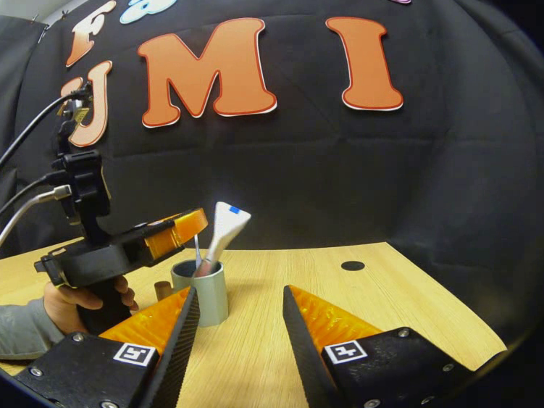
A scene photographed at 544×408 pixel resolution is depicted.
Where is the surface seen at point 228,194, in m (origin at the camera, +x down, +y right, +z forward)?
(-0.027, -0.111, 0.587)

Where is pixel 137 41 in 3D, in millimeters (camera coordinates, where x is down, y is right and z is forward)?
(-521, -359, 415)

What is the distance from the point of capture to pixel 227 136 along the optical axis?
524mm

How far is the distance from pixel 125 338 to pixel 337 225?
584mm

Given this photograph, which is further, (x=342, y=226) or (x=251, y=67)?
(x=342, y=226)

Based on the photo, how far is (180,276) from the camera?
279mm

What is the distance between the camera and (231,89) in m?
0.47

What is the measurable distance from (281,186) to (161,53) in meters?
0.51

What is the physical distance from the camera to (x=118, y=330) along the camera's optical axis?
0.08 meters

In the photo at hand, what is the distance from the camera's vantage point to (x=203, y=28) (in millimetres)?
408

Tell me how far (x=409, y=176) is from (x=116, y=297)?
65.0 centimetres

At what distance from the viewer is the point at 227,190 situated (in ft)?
1.91

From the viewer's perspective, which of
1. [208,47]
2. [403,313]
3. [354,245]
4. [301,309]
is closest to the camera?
[301,309]

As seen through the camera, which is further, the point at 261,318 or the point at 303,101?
the point at 303,101

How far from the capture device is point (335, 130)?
505 millimetres

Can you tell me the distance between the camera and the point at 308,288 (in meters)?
0.41

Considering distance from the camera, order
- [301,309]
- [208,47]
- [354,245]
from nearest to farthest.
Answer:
[301,309]
[208,47]
[354,245]

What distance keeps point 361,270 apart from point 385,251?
0.14 metres

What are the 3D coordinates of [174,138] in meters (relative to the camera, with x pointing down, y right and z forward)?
(-0.190, -0.245, 0.529)

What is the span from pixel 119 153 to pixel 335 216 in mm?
637

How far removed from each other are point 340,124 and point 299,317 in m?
0.50

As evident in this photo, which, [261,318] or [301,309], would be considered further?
[261,318]

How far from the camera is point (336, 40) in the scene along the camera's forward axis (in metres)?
0.41
